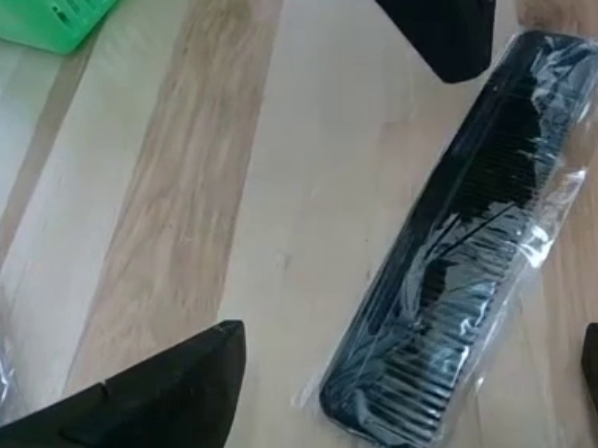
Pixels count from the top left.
(1) How far forward is the black comb at pixel [404, 361], measured from the fingertips along where the gripper points? Give it in mm. Roughly is fine.
Solution: 9 mm
(2) vertical offset of the black comb at pixel [404, 361] from the tool axis in the gripper frame? Give it in mm. Roughly is fine.
Solution: 10 mm down
